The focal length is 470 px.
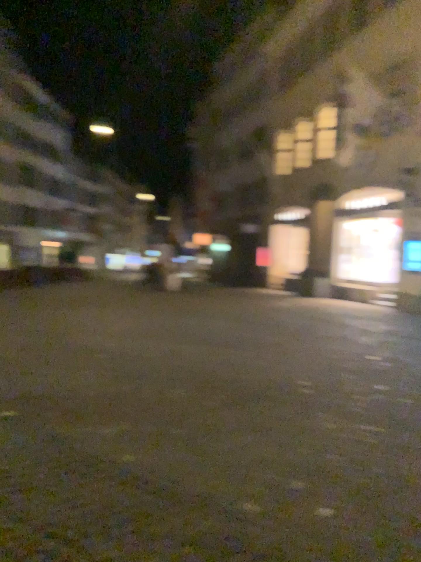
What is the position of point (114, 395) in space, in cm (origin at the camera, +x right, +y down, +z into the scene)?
(-96, 121, 477)

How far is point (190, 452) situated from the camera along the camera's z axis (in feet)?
11.6

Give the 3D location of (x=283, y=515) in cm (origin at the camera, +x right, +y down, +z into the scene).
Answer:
(42, 139, 274)

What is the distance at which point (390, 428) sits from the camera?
4066 millimetres

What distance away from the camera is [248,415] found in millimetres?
4332

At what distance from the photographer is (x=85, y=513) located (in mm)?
2721

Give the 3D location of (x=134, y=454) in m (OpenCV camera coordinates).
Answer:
(-0.56, 1.32, 3.49)

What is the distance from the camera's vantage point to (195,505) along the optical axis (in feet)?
9.28

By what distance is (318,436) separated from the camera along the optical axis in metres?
3.87

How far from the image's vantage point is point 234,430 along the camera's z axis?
3973 millimetres

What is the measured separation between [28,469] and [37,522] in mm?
683

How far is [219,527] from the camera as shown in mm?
2617

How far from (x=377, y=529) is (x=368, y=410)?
1.94 m

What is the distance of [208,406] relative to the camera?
4539mm
